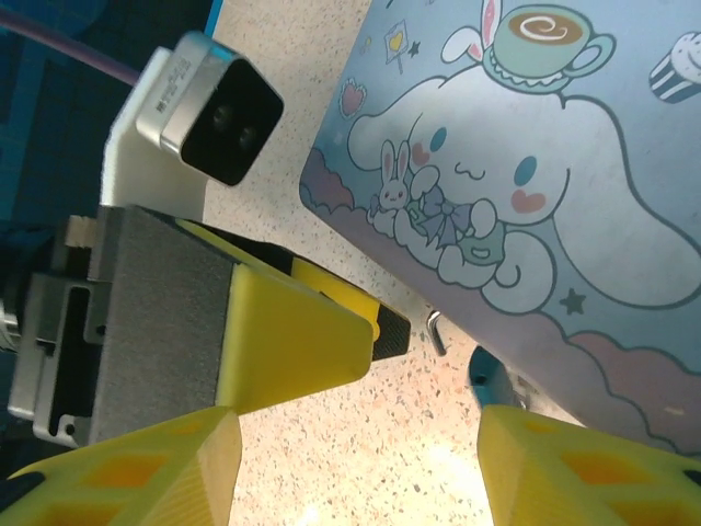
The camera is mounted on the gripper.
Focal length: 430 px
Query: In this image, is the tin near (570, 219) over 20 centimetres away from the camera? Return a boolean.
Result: False
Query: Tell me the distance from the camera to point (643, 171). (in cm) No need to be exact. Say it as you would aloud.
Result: Nine centimetres.
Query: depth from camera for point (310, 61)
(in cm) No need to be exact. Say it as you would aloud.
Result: Thirty-six centimetres.
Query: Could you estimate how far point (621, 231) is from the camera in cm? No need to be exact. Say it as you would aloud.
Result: Nine centimetres.
